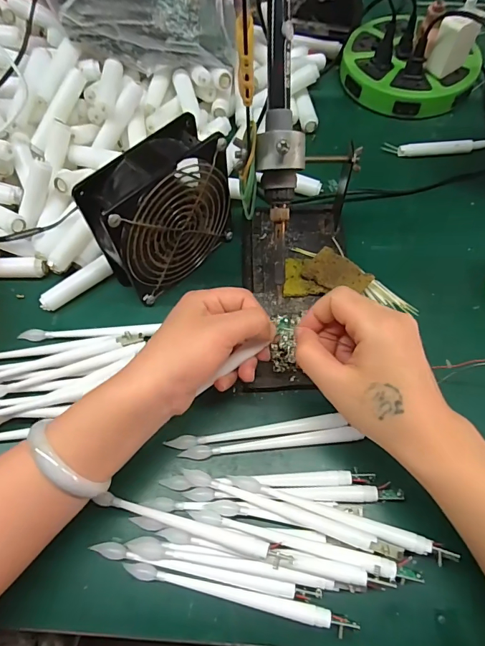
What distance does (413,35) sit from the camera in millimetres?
506

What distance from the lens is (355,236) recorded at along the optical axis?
418 mm

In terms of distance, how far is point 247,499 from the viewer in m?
0.283

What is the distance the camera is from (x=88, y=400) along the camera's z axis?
24.8cm

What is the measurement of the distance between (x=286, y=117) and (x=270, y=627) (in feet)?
1.092

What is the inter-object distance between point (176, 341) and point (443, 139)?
0.426 m

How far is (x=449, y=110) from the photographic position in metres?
0.507

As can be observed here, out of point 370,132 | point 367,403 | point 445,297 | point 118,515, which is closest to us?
point 367,403

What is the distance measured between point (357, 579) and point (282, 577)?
0.050 metres

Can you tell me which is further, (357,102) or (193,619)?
(357,102)

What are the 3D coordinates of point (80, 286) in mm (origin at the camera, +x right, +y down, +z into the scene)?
(-157, -34, 385)

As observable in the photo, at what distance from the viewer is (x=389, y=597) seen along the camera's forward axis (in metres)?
0.260

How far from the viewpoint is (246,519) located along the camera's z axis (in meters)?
0.285

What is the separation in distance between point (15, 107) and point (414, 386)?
1.477ft

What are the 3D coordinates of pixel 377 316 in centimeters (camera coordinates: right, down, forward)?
(8.4, -0.4, 24.6)

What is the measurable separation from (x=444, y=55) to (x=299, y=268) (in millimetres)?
326

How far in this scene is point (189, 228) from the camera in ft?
1.165

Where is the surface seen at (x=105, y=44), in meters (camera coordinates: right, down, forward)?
(-0.147, -0.298, 0.445)

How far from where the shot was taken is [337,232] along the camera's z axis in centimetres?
40.6

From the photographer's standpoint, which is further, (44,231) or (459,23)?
(459,23)

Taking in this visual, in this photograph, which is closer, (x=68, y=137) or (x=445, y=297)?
(x=445, y=297)

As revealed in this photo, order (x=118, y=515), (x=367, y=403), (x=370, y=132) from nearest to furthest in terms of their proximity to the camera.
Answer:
(x=367, y=403) < (x=118, y=515) < (x=370, y=132)

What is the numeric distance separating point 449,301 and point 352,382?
190 millimetres
